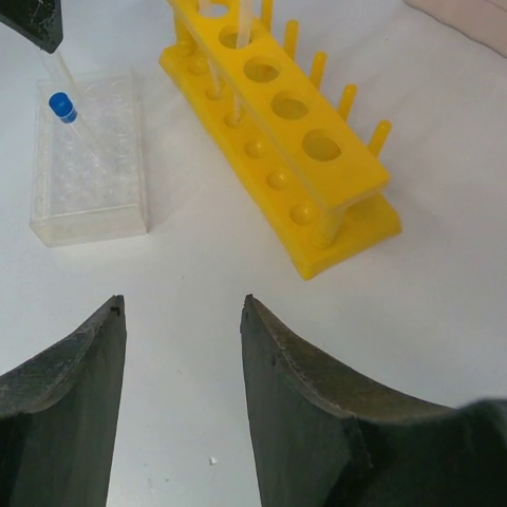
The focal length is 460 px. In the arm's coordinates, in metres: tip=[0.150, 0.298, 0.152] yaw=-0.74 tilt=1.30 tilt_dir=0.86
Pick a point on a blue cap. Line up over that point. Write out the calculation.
Blue cap: at (58, 102)
Where the gripper would land: (209, 375)
Gap right in the picture ≈ -0.084 m
Gap up in the picture ≈ 0.151 m
Picture right, in the arm's axes = (cos(yaw), sin(yaw)) = (cos(-0.74), sin(-0.74)) = (0.738, -0.674)
Picture up, in the arm's axes = (-sin(yaw), cos(yaw)) = (0.674, 0.738)
Move = gap right * picture right + gap up * picture up = -0.084 * (0.738, -0.674) + 0.151 * (0.674, 0.738) = (0.040, 0.168) m
New position = tip + move = (0.150, 0.298) + (0.040, 0.168) = (0.190, 0.466) m
Distance to move = sqrt(0.040^2 + 0.168^2) = 0.173 m
Lined up before the move (within 0.02 m)? 0.173 >= 0.02, so no
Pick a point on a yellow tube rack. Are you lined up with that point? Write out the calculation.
Yellow tube rack: at (314, 176)
Where the gripper would land: (209, 375)
Gap right in the picture ≈ 0.061 m
Gap up in the picture ≈ 0.086 m
Picture right, in the arm's axes = (cos(yaw), sin(yaw)) = (cos(-0.74), sin(-0.74)) = (0.738, -0.674)
Picture up, in the arm's axes = (-sin(yaw), cos(yaw)) = (0.674, 0.738)
Move = gap right * picture right + gap up * picture up = 0.061 * (0.738, -0.674) + 0.086 * (0.674, 0.738) = (0.103, 0.022) m
New position = tip + move = (0.150, 0.298) + (0.103, 0.022) = (0.253, 0.320) m
Distance to move = sqrt(0.103^2 + 0.022^2) = 0.105 m
Lined up (within 0.02 m)? 0.105 >= 0.02, so no
